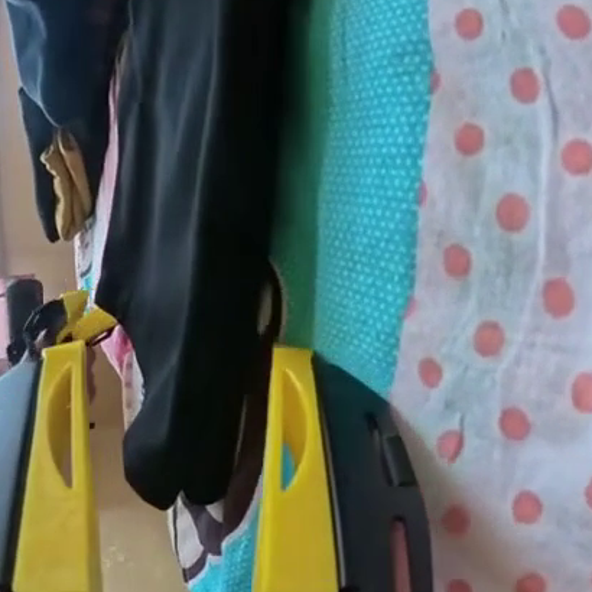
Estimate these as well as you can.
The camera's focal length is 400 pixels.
Measure the surface at <399, 114> to the surface at <387, 48>, straight line. Answer in mm. Return JSON.
Answer:
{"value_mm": 19}
how about the surface at <65, 74>, is it farther than 900 mm from the camera
Return JSON.
Answer:
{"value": false}
depth from camera for the surface at <26, 536>
Answer in mm. Return JSON.
Answer:
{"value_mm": 50}
Is the surface at <399, 114> at less than 70 mm from the camera? Return JSON.
Answer:
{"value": false}
Who is nearer to the camera, the surface at <381, 212> or the surface at <98, 57>? Return JSON.
Answer:
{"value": "surface at <381, 212>"}
Checking: how far is the surface at <478, 264> from my camera right now (mm)? Return JSON.
Answer:
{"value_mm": 89}
camera to the surface at <387, 48> distance pls
Answer in mm. Return JSON.
Answer:
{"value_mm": 98}
